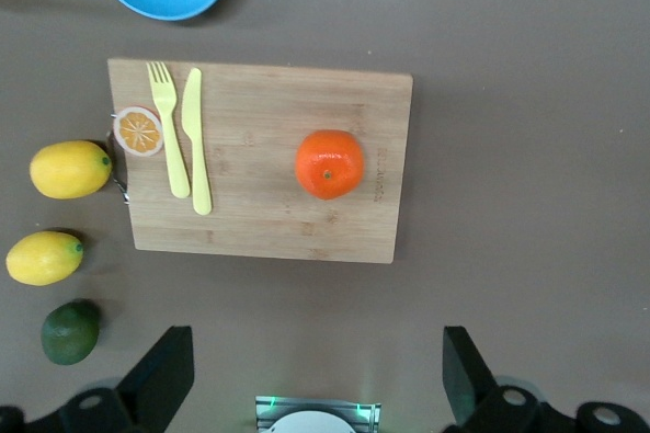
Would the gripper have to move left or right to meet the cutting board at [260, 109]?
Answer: left
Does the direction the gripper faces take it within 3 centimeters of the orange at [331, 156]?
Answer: nope
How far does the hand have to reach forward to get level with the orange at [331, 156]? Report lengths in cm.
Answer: 27.5 centimeters
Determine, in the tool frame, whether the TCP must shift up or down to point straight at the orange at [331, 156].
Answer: up
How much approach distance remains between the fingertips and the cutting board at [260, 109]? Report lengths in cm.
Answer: 31.9 centimeters
